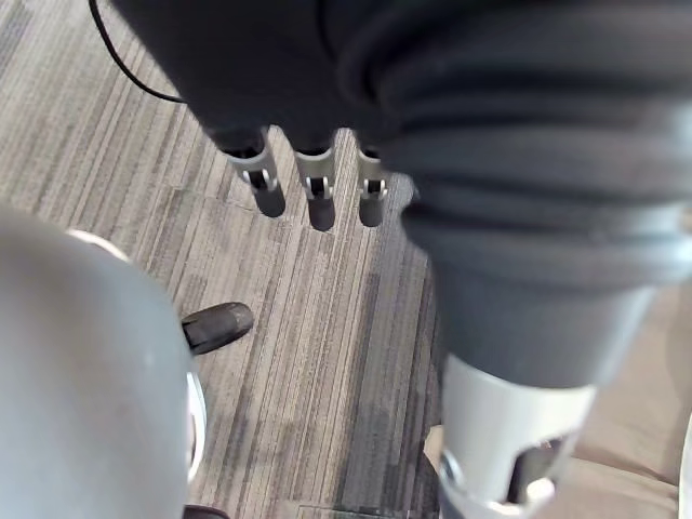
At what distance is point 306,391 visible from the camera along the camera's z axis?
0.577 meters

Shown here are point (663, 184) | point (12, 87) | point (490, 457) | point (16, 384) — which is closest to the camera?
point (663, 184)

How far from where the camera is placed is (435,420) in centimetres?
63.7

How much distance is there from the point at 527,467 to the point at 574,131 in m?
0.060

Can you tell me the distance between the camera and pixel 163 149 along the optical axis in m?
0.549

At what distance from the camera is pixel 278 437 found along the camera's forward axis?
55.4 centimetres

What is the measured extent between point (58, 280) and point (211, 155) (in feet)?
1.583

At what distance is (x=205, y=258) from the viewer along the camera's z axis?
1.807 ft

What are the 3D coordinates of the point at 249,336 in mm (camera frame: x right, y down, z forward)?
(-180, 113, 560)

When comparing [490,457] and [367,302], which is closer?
[490,457]

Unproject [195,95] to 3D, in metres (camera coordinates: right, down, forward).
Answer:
(-0.041, -0.045, 0.084)

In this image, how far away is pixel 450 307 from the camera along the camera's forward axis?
6.1 centimetres

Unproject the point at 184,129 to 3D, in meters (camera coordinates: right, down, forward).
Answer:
(-0.293, -0.243, 0.564)

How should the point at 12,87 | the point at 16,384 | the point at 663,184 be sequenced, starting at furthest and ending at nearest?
1. the point at 12,87
2. the point at 16,384
3. the point at 663,184

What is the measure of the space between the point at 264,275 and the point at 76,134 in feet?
1.185

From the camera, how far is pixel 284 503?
54.2cm

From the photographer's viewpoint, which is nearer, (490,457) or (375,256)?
(490,457)

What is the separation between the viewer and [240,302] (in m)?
0.561

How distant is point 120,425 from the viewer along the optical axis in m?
0.152

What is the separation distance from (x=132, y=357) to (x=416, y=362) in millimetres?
546

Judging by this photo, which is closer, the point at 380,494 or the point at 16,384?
the point at 16,384

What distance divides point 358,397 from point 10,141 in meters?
0.686

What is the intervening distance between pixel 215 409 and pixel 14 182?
1.485 feet
